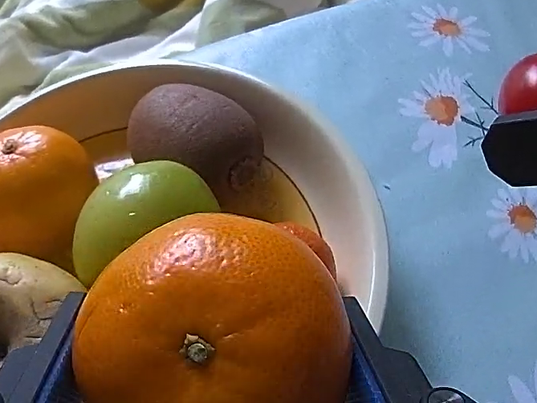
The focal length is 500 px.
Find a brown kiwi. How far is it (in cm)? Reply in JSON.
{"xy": [197, 127], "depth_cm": 19.4}
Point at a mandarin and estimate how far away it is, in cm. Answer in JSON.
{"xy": [214, 333], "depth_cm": 8.0}
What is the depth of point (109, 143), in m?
0.24
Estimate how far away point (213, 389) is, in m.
0.08
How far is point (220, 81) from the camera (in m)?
0.22
